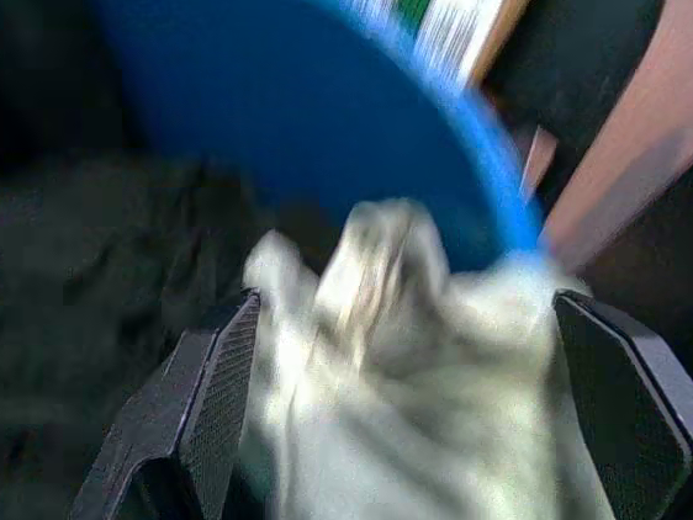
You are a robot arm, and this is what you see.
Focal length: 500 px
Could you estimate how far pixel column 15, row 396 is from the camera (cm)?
roughly 19.3 centimetres

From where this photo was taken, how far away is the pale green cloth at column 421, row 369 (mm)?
roughly 122 millimetres

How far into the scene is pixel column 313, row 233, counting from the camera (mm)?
roughly 261 millimetres

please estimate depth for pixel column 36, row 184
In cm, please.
roughly 22.5 centimetres

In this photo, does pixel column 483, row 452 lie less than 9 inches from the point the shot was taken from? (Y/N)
Y

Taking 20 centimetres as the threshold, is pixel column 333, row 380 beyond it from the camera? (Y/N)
N

